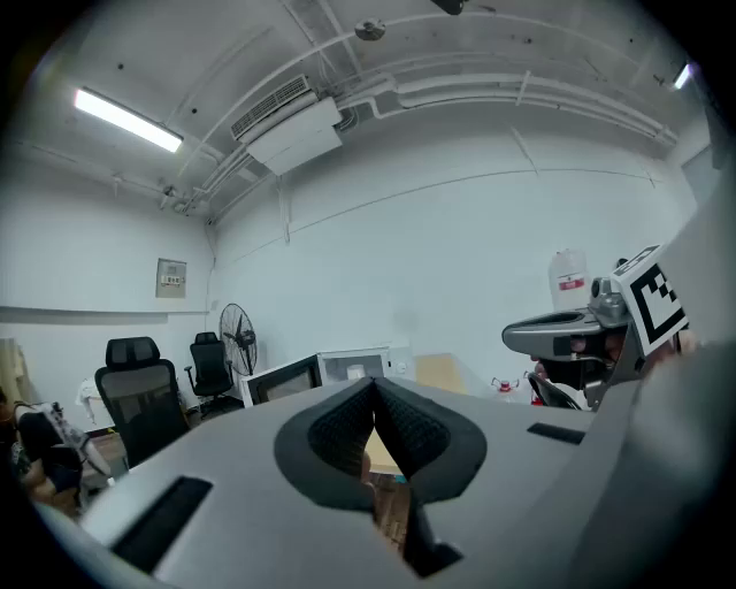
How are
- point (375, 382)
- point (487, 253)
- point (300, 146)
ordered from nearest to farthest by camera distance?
point (375, 382), point (487, 253), point (300, 146)

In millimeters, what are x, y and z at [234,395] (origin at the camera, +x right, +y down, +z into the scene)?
(-2099, 1580, 2065)

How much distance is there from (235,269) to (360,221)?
1931 millimetres

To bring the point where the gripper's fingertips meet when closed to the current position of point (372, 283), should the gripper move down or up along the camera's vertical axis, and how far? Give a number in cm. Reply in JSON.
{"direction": "up", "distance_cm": 14.0}

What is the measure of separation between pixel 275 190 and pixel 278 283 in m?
1.311

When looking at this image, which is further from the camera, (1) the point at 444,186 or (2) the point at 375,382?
(1) the point at 444,186

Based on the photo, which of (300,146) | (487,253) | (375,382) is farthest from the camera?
(300,146)

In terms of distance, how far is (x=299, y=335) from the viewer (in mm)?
1667

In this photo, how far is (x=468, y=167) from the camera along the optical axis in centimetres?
126.1

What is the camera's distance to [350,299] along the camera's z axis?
152.0cm

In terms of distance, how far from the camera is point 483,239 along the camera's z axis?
1211 millimetres

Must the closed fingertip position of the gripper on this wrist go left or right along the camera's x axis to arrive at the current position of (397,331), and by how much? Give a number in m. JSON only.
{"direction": "right", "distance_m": 0.220}

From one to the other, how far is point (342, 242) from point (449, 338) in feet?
4.114

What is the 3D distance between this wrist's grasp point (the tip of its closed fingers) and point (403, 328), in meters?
1.305

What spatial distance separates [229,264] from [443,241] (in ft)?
9.201

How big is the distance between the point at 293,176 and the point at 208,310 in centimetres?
241.9

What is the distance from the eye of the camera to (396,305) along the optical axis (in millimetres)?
1397

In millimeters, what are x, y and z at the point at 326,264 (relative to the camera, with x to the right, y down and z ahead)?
(-413, -286, 1621)

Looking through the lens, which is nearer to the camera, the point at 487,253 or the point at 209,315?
the point at 487,253

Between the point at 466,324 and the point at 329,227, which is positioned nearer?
the point at 466,324

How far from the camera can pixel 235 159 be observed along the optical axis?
56.99 inches

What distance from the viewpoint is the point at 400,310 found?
1382 millimetres

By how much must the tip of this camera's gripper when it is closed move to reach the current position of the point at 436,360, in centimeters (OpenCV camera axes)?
(47.2, 42.5, 103.9)

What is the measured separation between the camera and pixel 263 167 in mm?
1875

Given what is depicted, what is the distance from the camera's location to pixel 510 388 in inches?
36.30

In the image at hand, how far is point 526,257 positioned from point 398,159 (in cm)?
147.6

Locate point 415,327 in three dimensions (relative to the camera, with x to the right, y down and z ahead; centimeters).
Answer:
(36.9, 26.7, 133.8)
